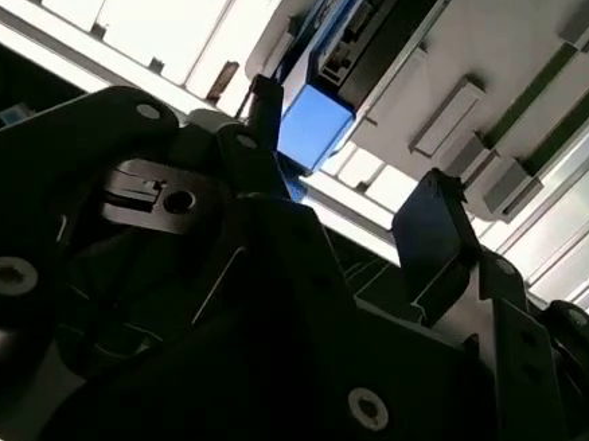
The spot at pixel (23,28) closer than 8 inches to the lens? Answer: No.
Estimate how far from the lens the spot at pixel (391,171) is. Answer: 14.4 inches.
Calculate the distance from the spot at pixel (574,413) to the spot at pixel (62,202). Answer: 3.8 inches.
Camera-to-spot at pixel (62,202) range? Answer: 3.2 inches.
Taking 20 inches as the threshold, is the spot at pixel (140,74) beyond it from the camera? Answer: No.
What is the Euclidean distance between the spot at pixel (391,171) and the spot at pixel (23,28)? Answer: 9.9 inches.
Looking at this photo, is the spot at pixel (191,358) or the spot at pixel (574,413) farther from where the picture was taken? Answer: The spot at pixel (574,413).
